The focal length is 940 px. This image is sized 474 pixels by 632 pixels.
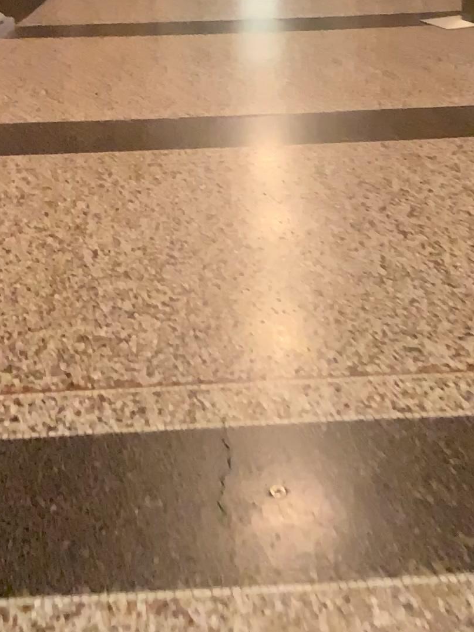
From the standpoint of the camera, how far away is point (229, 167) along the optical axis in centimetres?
384

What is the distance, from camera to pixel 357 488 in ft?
6.48

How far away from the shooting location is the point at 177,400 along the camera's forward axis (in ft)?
7.62

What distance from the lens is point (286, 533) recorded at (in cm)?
188

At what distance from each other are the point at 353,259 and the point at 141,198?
988 millimetres

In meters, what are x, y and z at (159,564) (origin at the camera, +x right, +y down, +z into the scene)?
(-0.15, 0.47, 1.84)

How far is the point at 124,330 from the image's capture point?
8.70 ft

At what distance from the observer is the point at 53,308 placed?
2.80 m

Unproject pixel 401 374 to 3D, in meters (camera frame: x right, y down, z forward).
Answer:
(0.42, 0.15, 2.36)

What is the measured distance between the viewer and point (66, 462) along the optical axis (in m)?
2.13

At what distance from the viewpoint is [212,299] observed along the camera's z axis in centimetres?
279

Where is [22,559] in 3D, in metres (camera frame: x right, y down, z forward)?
(-0.41, 0.47, 1.87)

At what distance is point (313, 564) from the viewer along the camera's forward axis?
5.91ft
